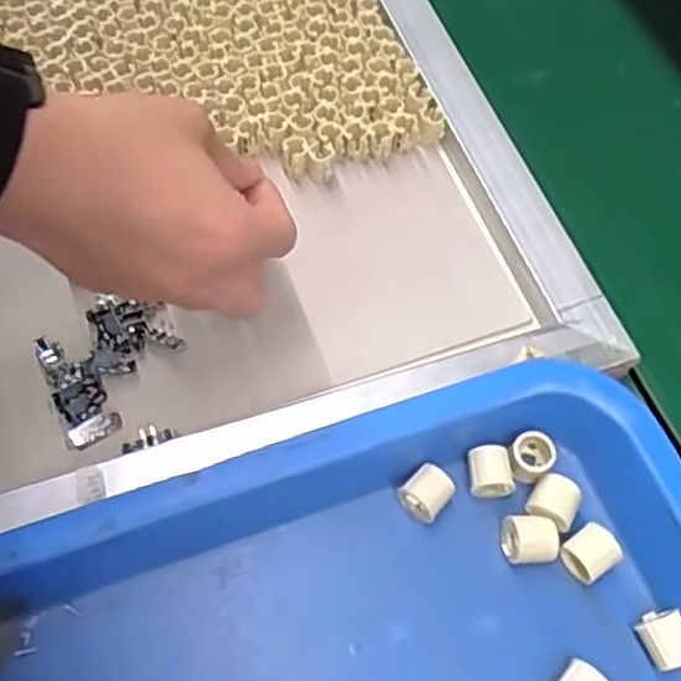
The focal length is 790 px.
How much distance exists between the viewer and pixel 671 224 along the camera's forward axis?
475mm

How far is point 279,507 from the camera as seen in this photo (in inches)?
13.94

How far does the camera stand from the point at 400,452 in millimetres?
360

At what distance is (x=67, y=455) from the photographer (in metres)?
0.36

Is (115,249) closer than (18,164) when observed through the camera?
No

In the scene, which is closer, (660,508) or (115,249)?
(115,249)

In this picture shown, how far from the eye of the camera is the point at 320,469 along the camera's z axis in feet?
1.14

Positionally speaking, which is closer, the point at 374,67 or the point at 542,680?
the point at 542,680

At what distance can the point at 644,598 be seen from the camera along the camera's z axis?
362mm

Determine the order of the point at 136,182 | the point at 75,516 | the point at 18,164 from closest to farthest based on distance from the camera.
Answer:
the point at 18,164 < the point at 136,182 < the point at 75,516

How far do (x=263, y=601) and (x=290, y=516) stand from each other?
0.124 ft

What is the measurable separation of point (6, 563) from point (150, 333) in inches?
5.06

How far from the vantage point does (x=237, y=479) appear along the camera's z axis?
336mm

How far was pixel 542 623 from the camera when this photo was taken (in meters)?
0.36

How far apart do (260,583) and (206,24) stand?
1.071 ft

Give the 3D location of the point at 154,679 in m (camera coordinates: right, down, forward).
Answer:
(-0.077, 0.139, 0.332)

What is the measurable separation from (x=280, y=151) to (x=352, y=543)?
22.0cm

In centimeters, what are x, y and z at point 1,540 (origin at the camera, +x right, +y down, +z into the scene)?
(-13.6, 8.0, 31.7)

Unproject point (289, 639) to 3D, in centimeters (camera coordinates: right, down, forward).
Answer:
(-2.2, 12.5, 34.3)

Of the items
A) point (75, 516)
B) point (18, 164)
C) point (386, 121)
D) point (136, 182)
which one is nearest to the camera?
point (18, 164)

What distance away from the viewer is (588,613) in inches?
14.12

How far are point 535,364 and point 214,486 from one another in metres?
0.16

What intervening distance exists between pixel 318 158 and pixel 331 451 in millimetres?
173
